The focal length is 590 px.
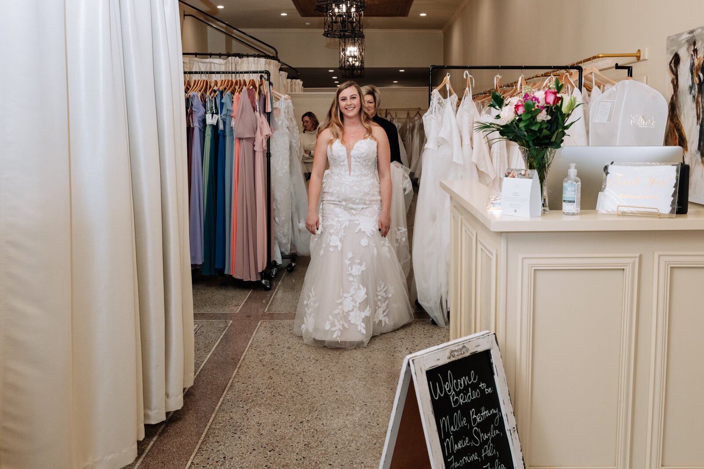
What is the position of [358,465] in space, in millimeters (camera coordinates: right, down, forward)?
(25, 858, 2199)

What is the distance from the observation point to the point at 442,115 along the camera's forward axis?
378cm

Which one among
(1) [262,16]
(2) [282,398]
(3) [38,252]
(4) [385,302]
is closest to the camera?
(3) [38,252]

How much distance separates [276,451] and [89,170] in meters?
1.25

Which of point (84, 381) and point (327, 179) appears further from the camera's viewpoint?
point (327, 179)

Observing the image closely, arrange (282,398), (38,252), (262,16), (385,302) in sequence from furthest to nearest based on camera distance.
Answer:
(262,16)
(385,302)
(282,398)
(38,252)

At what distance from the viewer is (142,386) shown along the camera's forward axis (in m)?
2.34

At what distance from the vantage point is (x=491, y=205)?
2.03 meters

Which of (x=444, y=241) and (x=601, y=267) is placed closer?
(x=601, y=267)

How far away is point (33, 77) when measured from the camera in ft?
5.64

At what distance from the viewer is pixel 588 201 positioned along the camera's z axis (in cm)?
204

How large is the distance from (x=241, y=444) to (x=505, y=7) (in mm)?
5846

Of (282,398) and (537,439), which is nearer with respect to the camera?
(537,439)

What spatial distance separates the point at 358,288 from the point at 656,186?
203cm

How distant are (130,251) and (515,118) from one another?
55.2 inches

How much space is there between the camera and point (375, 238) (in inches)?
146

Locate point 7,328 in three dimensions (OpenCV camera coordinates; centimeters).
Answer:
(-100, 27, 173)

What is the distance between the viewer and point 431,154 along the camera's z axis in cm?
379

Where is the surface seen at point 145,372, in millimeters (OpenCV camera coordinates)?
(-826, 555, 2377)

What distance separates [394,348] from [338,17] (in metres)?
3.96

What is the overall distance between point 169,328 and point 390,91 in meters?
9.49

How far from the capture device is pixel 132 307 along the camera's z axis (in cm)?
214

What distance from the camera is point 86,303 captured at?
200cm
